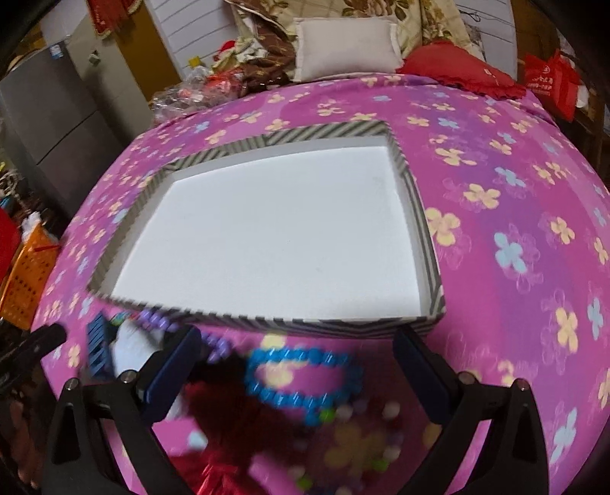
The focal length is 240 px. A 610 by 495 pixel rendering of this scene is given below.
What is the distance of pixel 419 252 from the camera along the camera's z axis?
14.6 cm

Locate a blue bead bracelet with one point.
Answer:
[300, 376]

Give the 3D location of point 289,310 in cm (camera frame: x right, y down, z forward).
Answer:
(-0.3, 3.4, 15.7)

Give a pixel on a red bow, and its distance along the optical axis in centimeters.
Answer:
[228, 419], 11.6 centimeters

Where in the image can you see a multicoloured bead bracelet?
[362, 437]

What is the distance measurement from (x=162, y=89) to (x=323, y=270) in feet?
4.975

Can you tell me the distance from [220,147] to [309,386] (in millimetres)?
293

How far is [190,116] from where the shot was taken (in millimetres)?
671

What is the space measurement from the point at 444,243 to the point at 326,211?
0.343 feet

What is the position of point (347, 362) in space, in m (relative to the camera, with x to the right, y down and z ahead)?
(0.031, 0.060, 0.126)

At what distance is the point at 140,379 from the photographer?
6.1cm

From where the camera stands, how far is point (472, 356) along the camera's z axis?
0.104 meters

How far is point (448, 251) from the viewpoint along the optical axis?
149 mm

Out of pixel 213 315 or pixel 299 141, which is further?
pixel 299 141

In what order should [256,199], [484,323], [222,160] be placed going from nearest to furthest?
[484,323], [256,199], [222,160]

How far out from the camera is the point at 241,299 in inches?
6.77

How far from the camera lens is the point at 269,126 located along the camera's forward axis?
359 mm

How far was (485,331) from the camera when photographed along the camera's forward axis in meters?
0.109

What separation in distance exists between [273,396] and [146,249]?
0.232 meters

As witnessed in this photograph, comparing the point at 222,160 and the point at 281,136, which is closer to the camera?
the point at 281,136
